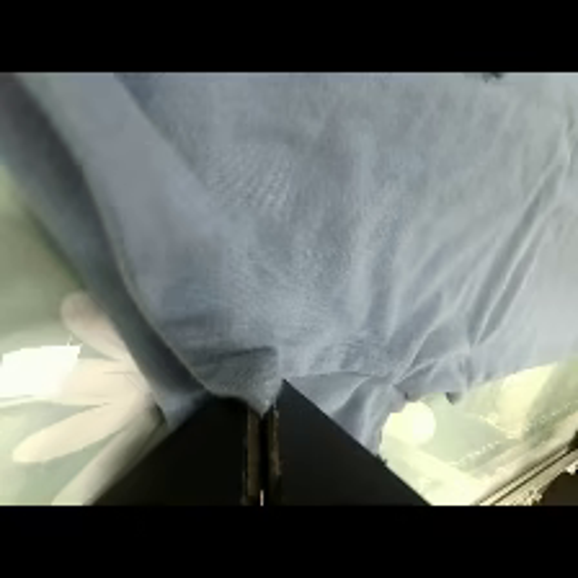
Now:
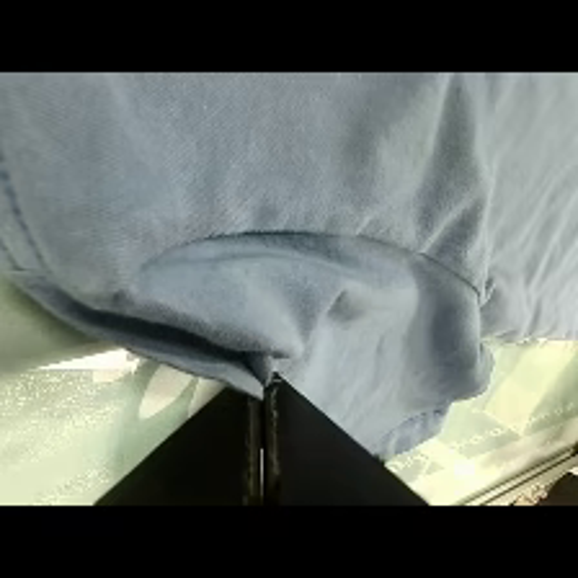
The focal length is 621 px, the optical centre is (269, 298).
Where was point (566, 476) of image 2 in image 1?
[561, 475]
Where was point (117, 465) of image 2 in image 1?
hidden
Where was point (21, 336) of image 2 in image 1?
out of view
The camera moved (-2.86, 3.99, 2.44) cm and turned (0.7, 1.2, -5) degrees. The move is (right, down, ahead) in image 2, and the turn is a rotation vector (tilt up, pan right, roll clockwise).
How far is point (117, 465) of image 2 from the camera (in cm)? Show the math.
Same point in image 1: hidden, so can't triangulate
Depth ~ 18.0 cm
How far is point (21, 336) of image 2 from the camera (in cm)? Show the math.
Same point in image 1: out of view, so can't triangulate
Depth ~ 13.6 cm
